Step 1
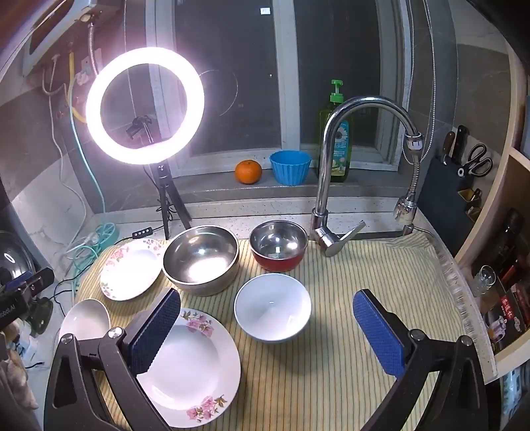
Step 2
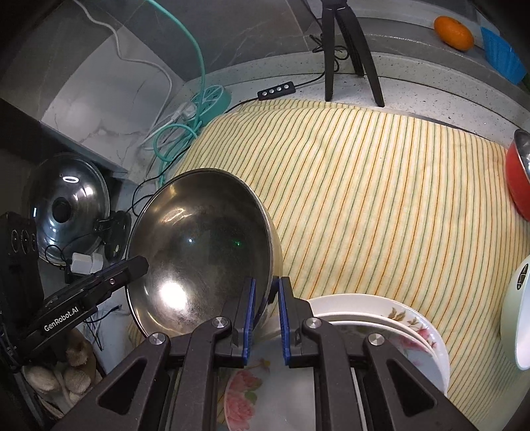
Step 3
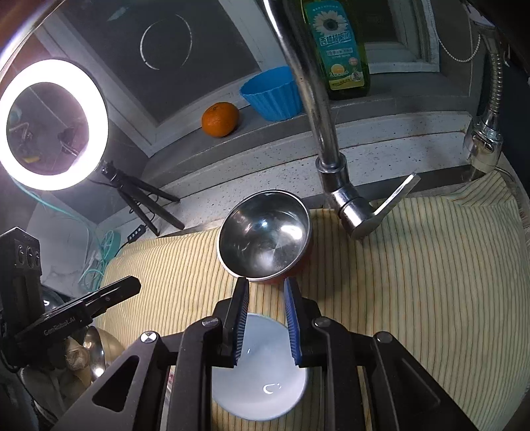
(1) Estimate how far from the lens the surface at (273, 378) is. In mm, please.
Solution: The camera sees the surface at (273, 378) at a depth of 169 mm.
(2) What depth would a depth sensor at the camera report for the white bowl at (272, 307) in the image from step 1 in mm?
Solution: The white bowl at (272, 307) in the image from step 1 has a depth from the camera of 309 mm.
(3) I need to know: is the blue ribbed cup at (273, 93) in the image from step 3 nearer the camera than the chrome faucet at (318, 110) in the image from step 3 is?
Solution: nope
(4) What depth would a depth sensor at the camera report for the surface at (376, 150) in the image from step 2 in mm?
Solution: The range from the camera to the surface at (376, 150) in the image from step 2 is 186 mm.
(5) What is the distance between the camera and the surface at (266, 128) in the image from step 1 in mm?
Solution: The estimated depth of the surface at (266, 128) in the image from step 1 from the camera is 566 mm.
